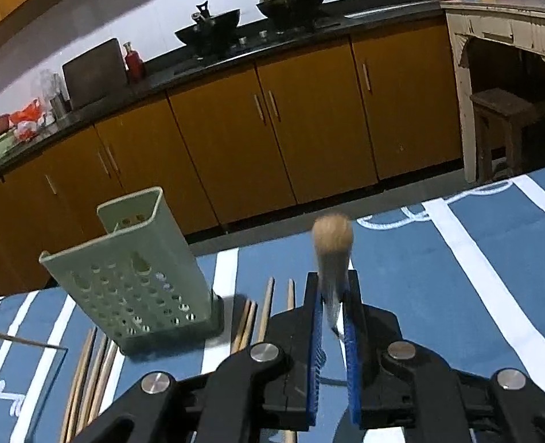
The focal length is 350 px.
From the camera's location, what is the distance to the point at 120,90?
64.75 inches

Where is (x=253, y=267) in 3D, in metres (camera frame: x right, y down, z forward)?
(-0.022, 0.054, 0.414)

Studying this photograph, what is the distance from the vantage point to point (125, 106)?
4.479 feet

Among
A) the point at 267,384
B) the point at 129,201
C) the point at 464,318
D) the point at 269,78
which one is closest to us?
the point at 267,384

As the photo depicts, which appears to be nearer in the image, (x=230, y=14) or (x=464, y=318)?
(x=464, y=318)

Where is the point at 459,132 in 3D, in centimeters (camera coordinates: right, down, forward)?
(83.0, -39.6, 138.9)

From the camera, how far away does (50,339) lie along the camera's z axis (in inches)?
16.12

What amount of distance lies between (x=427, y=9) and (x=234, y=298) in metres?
1.345

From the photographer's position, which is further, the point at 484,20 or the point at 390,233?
the point at 484,20

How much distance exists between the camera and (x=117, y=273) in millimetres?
291

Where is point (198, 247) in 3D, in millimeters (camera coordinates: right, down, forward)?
(-366, 129, 1714)

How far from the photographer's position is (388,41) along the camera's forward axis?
1.193 meters

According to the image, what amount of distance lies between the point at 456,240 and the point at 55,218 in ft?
6.354

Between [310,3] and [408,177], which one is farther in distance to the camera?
[408,177]

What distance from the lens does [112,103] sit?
1413 millimetres

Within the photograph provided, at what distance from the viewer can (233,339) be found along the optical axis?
0.334m

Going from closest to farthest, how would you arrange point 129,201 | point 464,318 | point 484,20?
point 464,318, point 129,201, point 484,20

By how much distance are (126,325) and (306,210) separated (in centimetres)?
137.6

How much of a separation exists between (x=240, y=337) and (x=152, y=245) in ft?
0.400

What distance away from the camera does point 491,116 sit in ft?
3.366

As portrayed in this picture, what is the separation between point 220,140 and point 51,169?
913mm

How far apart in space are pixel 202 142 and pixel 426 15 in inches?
41.57

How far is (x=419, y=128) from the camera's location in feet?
4.572
